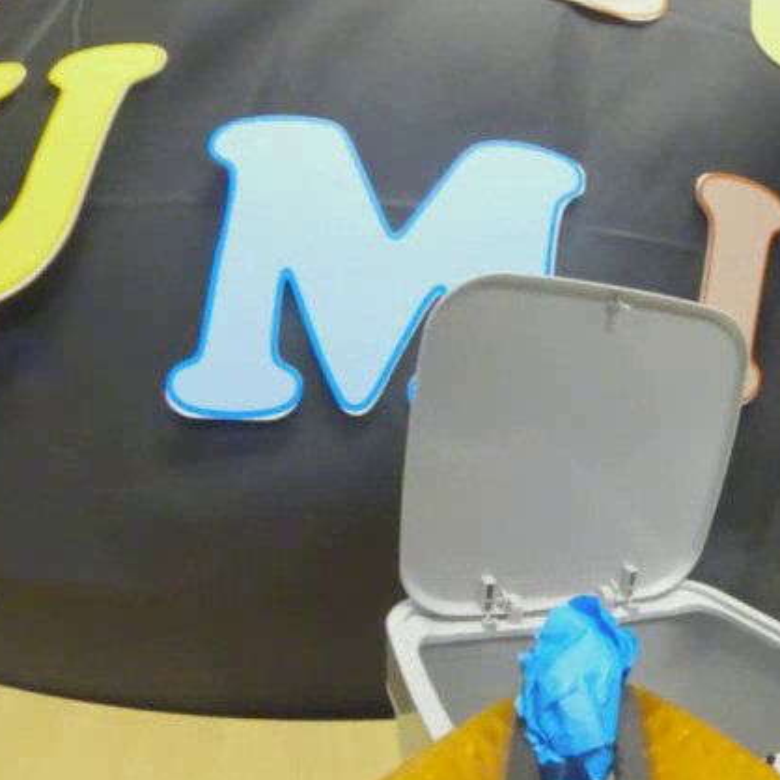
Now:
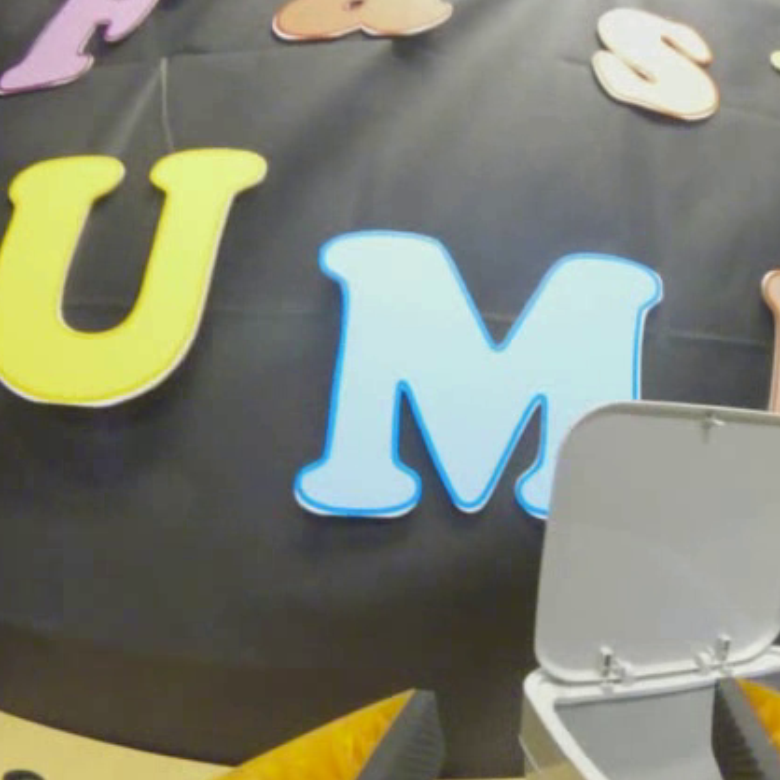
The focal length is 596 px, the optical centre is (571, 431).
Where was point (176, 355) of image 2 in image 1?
[51, 249]
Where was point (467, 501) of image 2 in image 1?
[353, 402]
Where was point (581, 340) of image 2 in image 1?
[489, 228]
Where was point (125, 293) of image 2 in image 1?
[8, 191]
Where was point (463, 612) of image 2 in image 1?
[351, 530]
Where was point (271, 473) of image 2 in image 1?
[147, 375]
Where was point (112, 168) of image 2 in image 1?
[15, 73]
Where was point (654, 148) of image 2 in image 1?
[590, 46]
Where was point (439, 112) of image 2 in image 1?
[360, 5]
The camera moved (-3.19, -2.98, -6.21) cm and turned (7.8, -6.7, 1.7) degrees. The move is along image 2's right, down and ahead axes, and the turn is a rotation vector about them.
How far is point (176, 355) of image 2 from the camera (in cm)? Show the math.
In image 1: (51, 249)
Lens distortion: too large to triangulate
Estimated depth ≈ 53.4 cm
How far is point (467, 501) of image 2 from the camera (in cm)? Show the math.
In image 1: (353, 402)
Lens distortion: too large to triangulate
Estimated depth ≈ 62.6 cm
